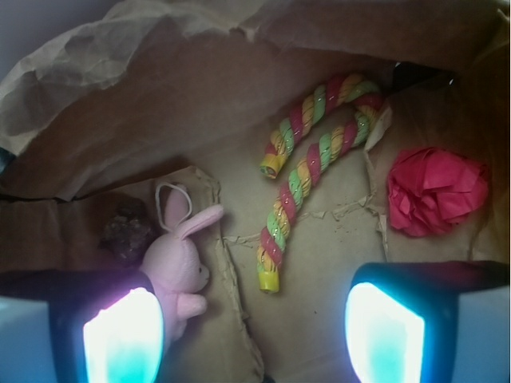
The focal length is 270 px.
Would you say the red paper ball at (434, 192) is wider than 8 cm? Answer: No.
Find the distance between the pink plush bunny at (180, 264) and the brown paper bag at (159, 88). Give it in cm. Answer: 10
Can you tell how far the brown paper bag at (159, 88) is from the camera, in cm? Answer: 13
